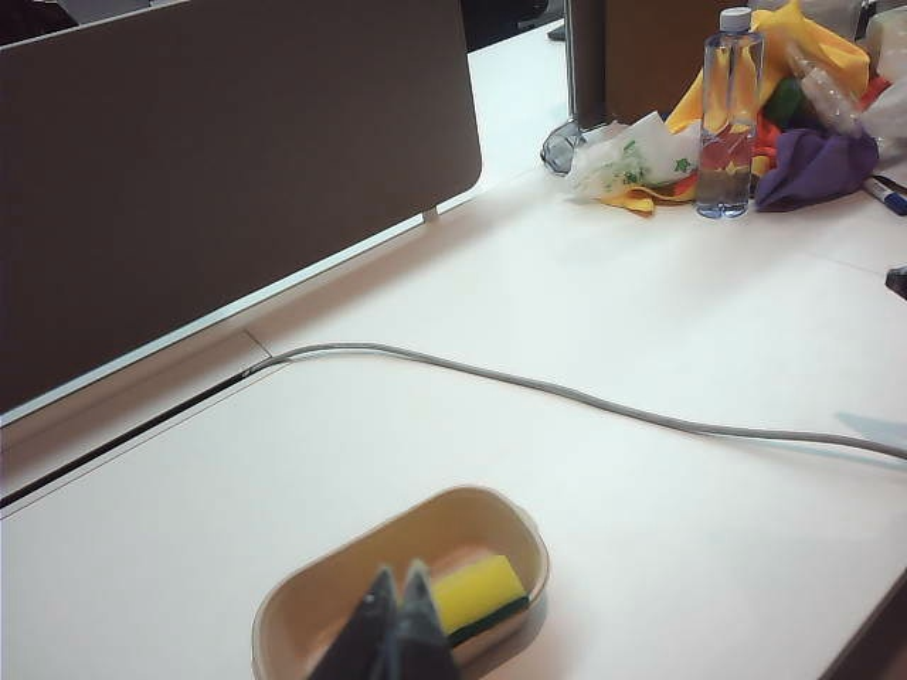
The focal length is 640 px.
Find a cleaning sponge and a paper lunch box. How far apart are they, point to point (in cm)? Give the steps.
Cleaning sponge: pixel (476, 592), depth ≈ 38.3 cm
Paper lunch box: pixel (305, 612), depth ≈ 43.2 cm
Difference in the image plane ≈ 11.8 cm
Depth difference = 43.2 − 38.3 = 4.9 cm
Distance = √(difference in the image plane² + depth difference²) = √(11.8² + 4.9²) = 12.8 cm
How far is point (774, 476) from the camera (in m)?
0.492
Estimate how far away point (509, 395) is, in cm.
61.3
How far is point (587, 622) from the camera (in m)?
0.423
